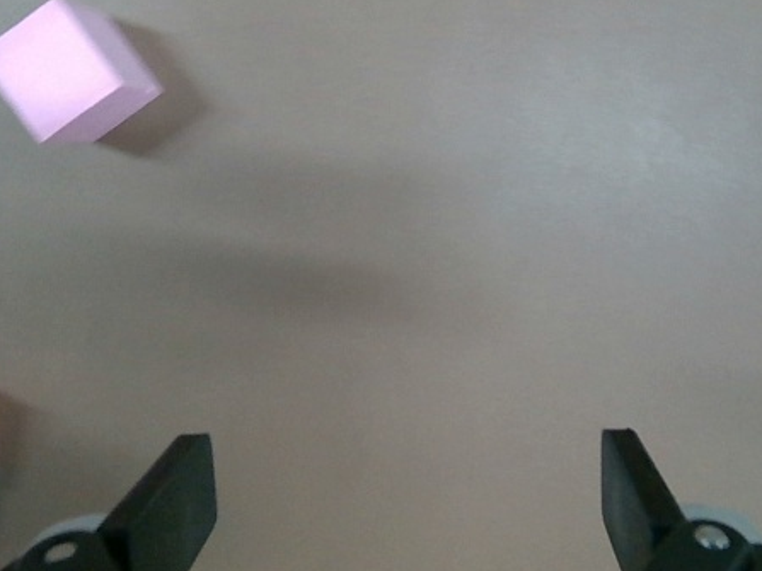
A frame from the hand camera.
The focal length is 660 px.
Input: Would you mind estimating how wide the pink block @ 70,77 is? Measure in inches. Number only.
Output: 3.2
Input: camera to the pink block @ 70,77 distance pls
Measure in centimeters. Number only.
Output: 37.8
